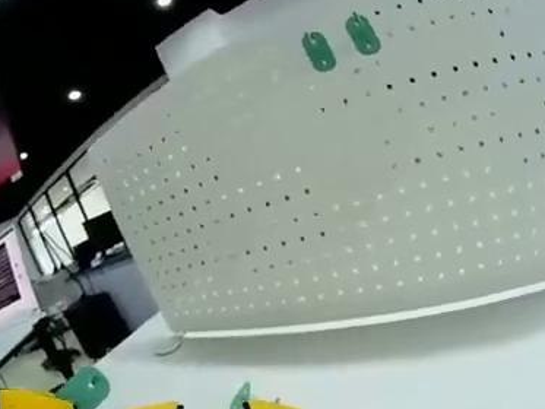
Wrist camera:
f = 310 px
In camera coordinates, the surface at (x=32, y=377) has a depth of 2.01 metres.
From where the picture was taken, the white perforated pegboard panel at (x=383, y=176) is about 0.31 metres away.
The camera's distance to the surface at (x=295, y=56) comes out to 0.31 metres.
